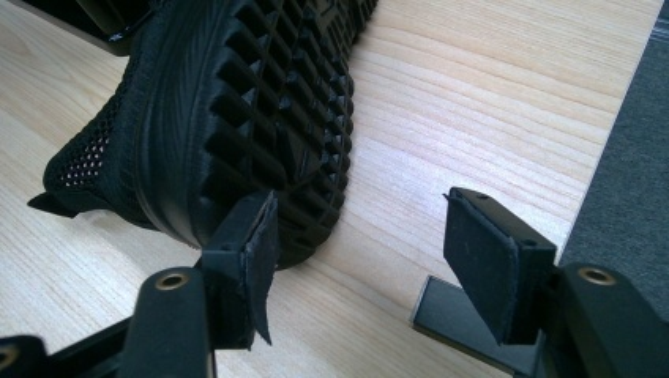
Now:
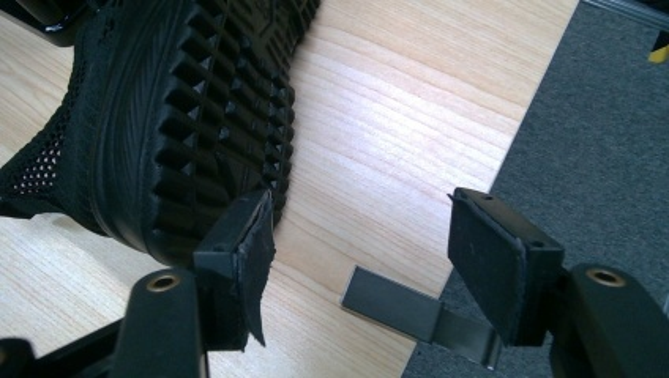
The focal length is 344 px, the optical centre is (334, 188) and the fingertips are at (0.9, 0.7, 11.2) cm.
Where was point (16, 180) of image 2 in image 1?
[63, 171]
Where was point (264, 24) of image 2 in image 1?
[326, 6]
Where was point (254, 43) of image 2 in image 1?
[317, 18]
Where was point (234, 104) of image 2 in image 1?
[295, 74]
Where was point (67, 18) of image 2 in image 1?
[127, 28]
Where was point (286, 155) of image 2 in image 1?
[345, 148]
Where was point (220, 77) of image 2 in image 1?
[283, 40]
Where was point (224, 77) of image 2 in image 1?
[287, 42]
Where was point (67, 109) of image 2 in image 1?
[119, 96]
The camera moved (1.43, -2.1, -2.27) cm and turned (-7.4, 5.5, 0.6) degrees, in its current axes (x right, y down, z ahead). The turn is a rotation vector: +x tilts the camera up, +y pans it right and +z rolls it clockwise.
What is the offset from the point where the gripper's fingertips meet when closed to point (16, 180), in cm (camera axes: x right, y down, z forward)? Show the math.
In image 1: (63, 171)
Lens distortion: small
With the camera's turn undone = (63, 171) rotated by (7.4, -5.5, -0.6) degrees = (0, 126)
Parallax in y = 126 - 180 = -54 px
Pixels from centre = 126 - 188 = -62 px
Depth = (focal length * move down - pixels from centre * move ahead) / parallax = (344 * (-2.1) - (-62) * (-2.27)) / (-54) = (-722.4 - 140.74) / (-54) = -863.14 / (-54) = 16.0 cm
Right of the camera = (x - centre x) * depth / focal length = (16 - 334) * 16.0 / 344 = -14.8 cm
Down from the camera = (y - centre y) * depth / focal length = (180 - 188) * 16.0 / 344 = -0.4 cm
Offset = (right, down, depth) - fingertips = (-14.8, -0.4, 16.0) - (0.9, 0.7, 11.2) = (-15.7, -1.1, 4.8) cm
Is that point where the fingertips would close? no
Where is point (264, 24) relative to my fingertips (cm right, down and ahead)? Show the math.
In image 1: (326, 6)
Lens distortion: small
With the camera's turn undone = (326, 6) rotated by (7.4, -5.5, -0.6) degrees = (288, -57)
Parallax in y = -57 - 24 = -81 px
Pixels from centre = -57 - 188 = -245 px
Depth = (focal length * move down - pixels from centre * move ahead) / parallax = (344 * (-2.1) - (-245) * (-2.27)) / (-81) = (-722.4 - 556.15) / (-81) = -1278.55 / (-81) = 15.8 cm
Right of the camera = (x - centre x) * depth / focal length = (264 - 334) * 15.8 / 344 = -3.2 cm
Down from the camera = (y - centre y) * depth / focal length = (24 - 188) * 15.8 / 344 = -7.5 cm
Offset = (right, down, depth) - fingertips = (-3.2, -7.5, 15.8) - (0.9, 0.7, 11.2) = (-4.1, -8.2, 4.6) cm
Is that point where the fingertips would close? no
